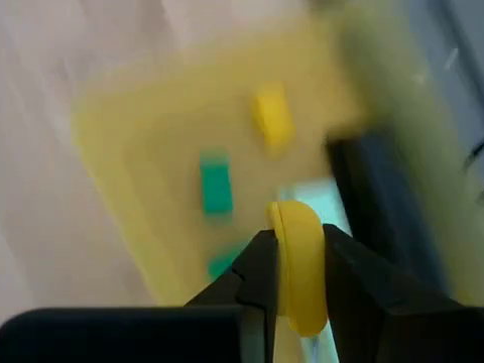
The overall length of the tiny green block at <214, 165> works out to 4.1 cm.
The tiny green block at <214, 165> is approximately 1.9 cm in width.
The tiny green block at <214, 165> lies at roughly 22.1 cm from the camera.
